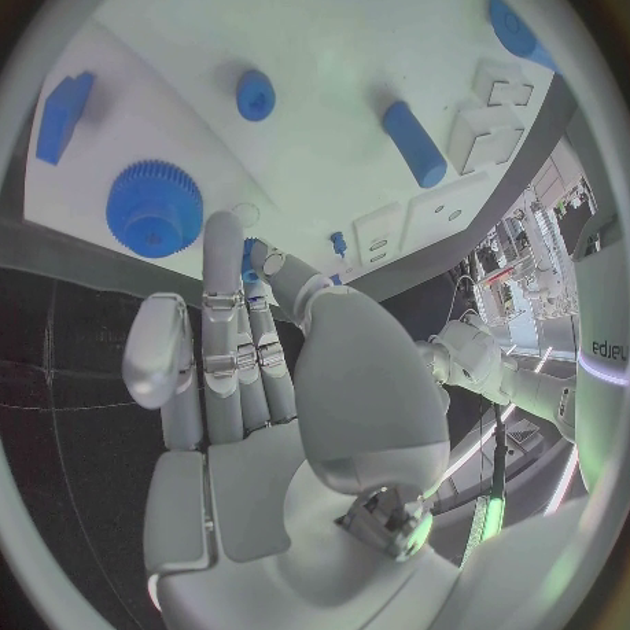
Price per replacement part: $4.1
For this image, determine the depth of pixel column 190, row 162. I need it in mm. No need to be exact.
Roughly 73 mm.
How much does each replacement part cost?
Each replacement part costs $4.1.
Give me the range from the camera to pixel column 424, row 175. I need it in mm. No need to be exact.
Roughly 67 mm.
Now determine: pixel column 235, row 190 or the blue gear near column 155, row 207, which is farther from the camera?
Pixel column 235, row 190.
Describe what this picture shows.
A grey robotic hand reaches toward a white table that holds several blue parts, seen through a wide-angle camera.
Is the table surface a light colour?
Yes, the table surface is light.
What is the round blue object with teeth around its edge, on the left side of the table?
A blue gear
